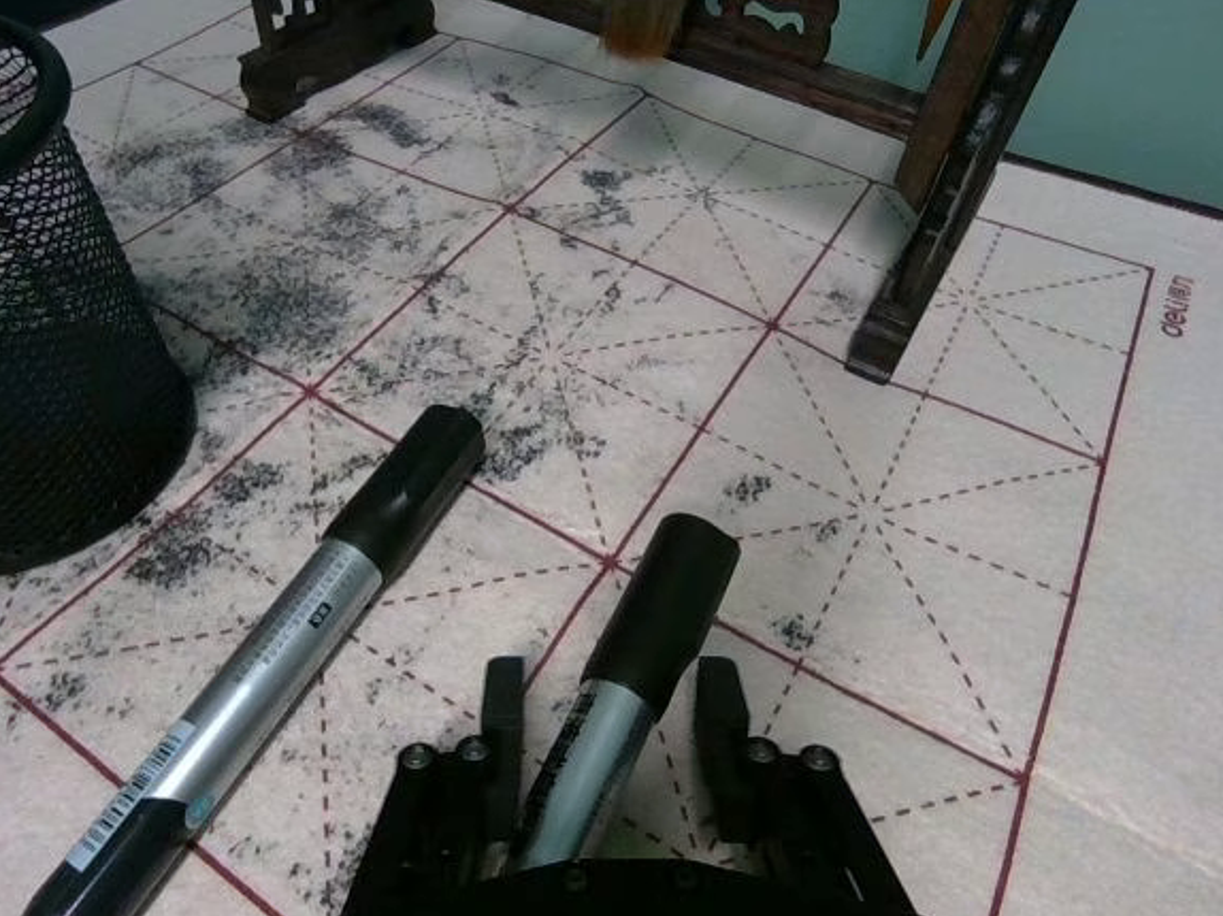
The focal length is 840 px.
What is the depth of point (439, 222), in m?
0.292
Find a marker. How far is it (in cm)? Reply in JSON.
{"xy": [120, 861], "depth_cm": 14.9}
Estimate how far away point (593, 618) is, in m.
0.198
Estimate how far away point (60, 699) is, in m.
0.180
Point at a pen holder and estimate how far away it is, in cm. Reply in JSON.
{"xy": [45, 401], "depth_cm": 17.8}
